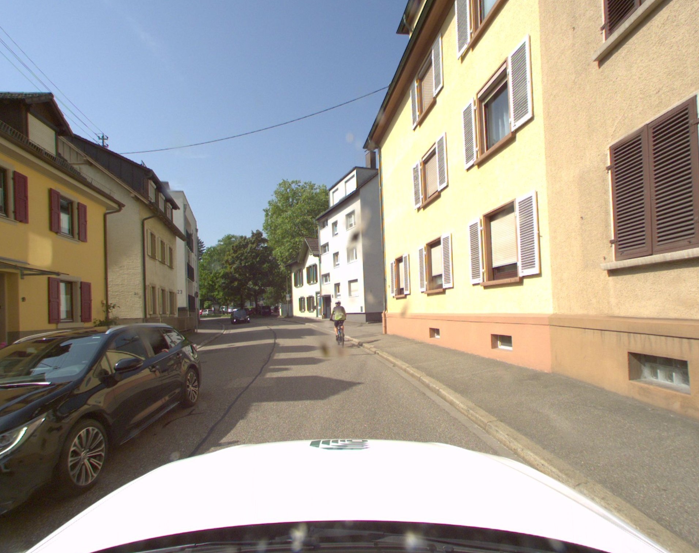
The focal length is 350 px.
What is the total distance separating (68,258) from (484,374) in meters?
12.7

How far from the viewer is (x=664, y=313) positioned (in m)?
4.20

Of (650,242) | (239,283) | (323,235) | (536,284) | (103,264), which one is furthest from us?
(239,283)

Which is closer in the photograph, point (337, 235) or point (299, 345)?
point (299, 345)

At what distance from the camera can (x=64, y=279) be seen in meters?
11.0

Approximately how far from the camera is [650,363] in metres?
4.52

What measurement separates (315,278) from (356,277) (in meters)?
10.3

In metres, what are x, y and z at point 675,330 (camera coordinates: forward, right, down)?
(3.96, 3.51, 0.58)

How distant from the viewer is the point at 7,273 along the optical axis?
906cm

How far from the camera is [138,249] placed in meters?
16.4

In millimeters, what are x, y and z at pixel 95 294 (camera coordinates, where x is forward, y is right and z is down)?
(12556, -9320, 646)

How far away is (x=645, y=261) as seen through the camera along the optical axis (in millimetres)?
4352

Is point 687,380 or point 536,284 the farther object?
point 536,284

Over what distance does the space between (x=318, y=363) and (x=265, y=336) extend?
10.8m

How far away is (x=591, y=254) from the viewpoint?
541 cm

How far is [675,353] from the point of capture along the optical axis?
13.0 feet

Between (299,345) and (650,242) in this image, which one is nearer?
(650,242)

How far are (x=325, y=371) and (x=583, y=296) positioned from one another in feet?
17.2

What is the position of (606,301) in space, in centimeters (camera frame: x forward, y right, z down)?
(509, 357, 36)

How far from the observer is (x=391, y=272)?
52.2ft

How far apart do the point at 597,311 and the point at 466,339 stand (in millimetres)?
4109

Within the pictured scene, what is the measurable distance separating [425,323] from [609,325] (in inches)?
279

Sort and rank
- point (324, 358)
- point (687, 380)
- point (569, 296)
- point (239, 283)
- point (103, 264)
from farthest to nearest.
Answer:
point (239, 283) → point (103, 264) → point (324, 358) → point (569, 296) → point (687, 380)
